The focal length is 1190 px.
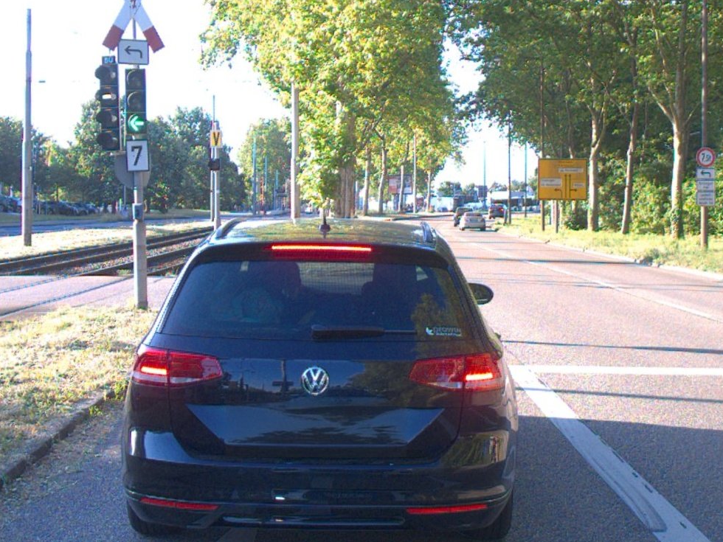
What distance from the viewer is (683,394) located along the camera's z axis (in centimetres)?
1014

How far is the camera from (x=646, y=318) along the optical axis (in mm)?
17400

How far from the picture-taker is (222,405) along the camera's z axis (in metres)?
4.82

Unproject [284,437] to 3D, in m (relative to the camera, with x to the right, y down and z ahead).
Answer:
(-0.31, 0.63, 4.78)

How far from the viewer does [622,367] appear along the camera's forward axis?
1173 centimetres

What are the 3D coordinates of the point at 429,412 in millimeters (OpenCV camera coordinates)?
(270, 535, 4764)

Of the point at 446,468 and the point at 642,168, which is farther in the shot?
the point at 642,168

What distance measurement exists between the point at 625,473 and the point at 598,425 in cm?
153

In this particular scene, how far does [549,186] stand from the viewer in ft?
221

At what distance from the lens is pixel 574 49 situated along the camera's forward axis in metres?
63.9

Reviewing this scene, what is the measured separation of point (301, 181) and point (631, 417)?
32.3 m

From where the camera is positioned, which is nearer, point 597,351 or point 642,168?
point 597,351

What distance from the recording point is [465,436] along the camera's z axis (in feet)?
15.7

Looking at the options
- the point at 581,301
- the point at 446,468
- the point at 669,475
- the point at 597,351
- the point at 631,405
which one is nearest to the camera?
the point at 446,468

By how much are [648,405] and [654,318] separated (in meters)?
8.12

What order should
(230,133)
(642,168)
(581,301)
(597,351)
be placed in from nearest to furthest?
1. (597,351)
2. (581,301)
3. (230,133)
4. (642,168)

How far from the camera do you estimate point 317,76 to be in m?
41.1

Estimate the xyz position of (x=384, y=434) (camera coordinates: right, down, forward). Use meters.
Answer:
(0.09, 0.61, 4.73)

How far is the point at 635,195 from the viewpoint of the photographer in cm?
7641

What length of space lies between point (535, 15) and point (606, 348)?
52.6 metres

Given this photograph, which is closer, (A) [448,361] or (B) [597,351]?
(A) [448,361]

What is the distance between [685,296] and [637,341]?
26.8ft

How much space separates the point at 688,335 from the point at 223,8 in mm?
48331
